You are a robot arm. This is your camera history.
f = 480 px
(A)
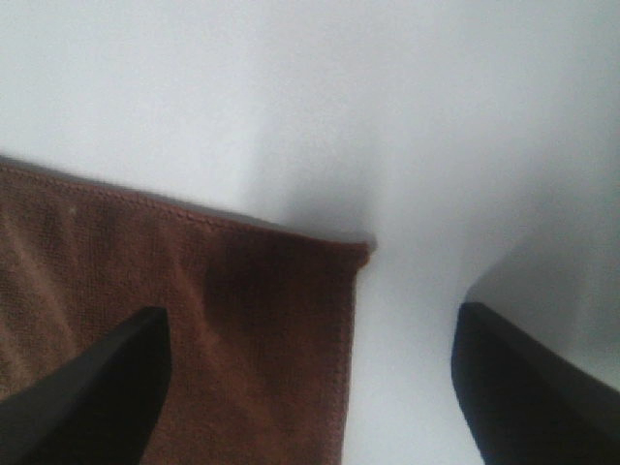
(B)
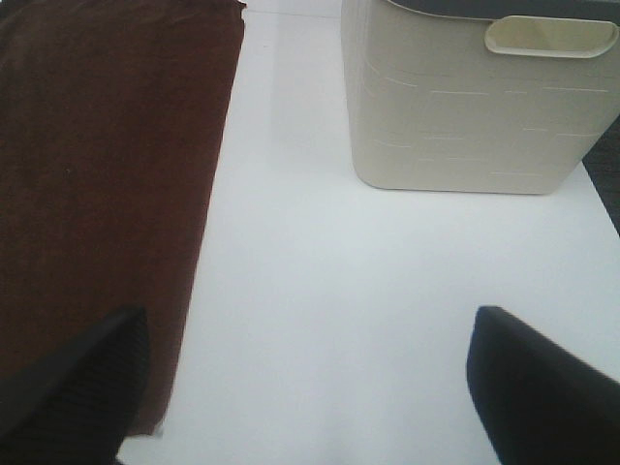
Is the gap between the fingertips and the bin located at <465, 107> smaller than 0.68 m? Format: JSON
{"value": true}

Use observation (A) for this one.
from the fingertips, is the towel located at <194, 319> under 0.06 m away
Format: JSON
{"value": true}

